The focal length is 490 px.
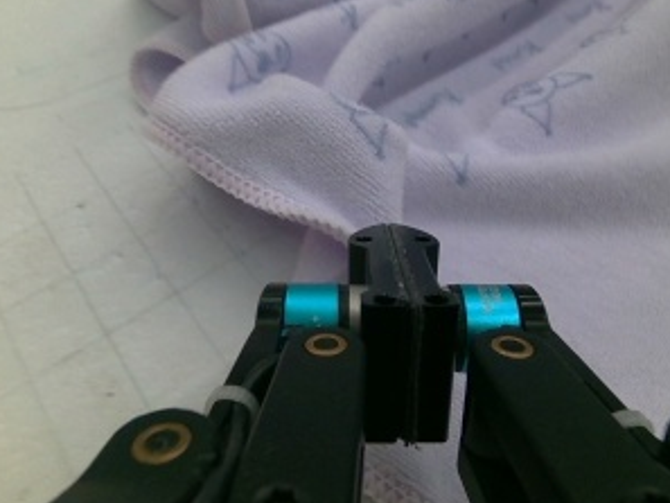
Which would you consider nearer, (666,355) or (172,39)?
(666,355)

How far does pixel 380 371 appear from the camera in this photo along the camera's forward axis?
0.265 feet

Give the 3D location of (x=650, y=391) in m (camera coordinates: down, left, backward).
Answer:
(0.035, -0.079, -0.121)

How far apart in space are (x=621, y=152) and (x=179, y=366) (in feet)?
0.495

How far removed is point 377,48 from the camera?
0.558 feet

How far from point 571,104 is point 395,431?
13.7 centimetres

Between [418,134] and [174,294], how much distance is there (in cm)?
9.3

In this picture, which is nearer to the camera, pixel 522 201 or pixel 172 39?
pixel 522 201

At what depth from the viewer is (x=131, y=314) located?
132mm

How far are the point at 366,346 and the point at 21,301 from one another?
0.346 feet

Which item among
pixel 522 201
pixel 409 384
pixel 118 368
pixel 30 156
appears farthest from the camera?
pixel 30 156

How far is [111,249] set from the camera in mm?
144

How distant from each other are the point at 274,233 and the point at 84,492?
0.103 metres

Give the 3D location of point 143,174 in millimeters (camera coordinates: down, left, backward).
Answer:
(-25, 63, -162)

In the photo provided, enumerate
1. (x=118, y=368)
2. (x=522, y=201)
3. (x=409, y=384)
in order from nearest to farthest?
(x=409, y=384) → (x=118, y=368) → (x=522, y=201)

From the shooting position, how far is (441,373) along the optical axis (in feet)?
0.261

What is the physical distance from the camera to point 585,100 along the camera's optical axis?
16.7cm

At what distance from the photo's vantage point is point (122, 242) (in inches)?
5.74

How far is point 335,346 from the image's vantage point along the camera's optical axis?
7.4 centimetres

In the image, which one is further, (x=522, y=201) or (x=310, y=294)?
(x=522, y=201)

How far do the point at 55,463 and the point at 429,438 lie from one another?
84mm

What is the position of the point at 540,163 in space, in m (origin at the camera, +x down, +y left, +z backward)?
(-0.027, -0.063, -0.149)

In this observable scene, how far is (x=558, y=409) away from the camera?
59mm
